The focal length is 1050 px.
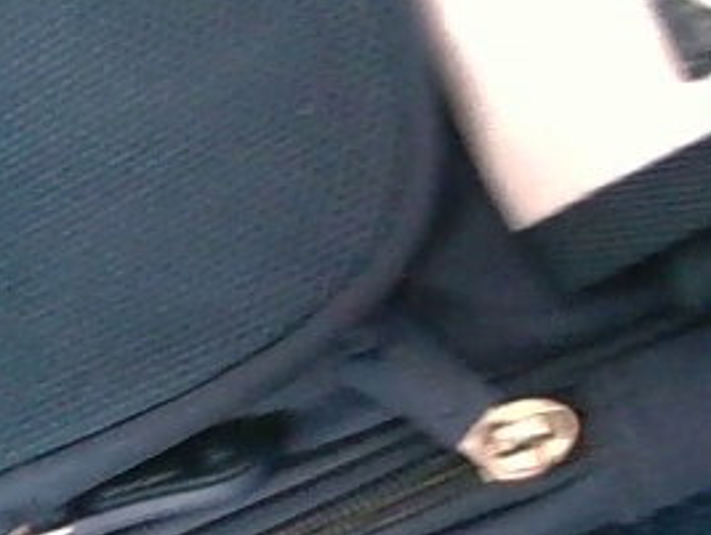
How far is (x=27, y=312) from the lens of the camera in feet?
0.519

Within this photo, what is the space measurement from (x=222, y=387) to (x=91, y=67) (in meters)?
0.053

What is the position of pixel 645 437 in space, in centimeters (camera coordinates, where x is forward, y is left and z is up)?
(14.2, -4.0, -2.3)

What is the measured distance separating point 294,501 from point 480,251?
4.5 centimetres

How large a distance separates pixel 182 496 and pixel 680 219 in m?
0.081

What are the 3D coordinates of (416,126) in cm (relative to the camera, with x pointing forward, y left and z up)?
(14.3, -0.9, 1.9)

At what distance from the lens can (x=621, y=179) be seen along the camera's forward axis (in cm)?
14.0

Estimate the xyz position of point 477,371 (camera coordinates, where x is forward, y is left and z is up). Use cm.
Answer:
(15.7, -1.9, -1.5)

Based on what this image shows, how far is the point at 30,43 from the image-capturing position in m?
0.162

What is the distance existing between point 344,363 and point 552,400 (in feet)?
0.098

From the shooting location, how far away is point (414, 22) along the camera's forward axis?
0.144m

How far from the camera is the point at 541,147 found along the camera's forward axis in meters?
0.145

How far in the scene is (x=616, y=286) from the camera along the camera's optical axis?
5.98 inches

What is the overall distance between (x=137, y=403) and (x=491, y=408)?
4.9 centimetres

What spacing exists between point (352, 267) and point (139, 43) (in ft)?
0.156

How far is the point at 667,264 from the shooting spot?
0.463 ft

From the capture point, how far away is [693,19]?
139 millimetres

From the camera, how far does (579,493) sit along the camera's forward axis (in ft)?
0.472
